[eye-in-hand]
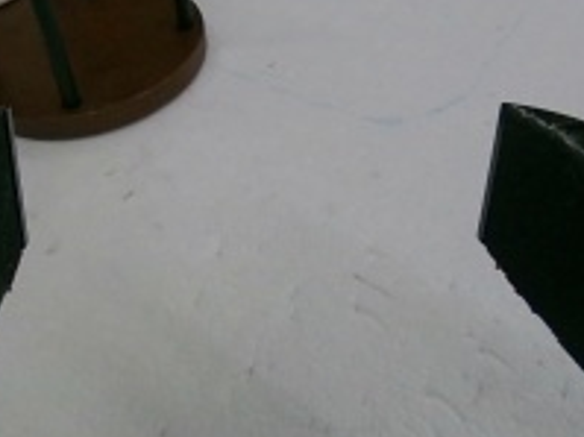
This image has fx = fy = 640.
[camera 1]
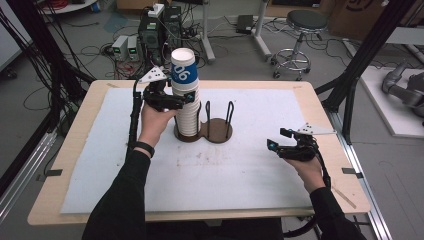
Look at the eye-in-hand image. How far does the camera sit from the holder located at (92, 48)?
Approx. 0.263 m.

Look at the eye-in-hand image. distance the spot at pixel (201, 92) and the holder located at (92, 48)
Approx. 0.053 m.

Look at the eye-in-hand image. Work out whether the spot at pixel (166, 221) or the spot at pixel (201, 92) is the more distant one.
The spot at pixel (201, 92).

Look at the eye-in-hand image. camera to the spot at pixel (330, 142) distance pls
Approx. 0.234 m.

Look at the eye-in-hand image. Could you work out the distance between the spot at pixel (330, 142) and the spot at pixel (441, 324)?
Approx. 0.080 m.

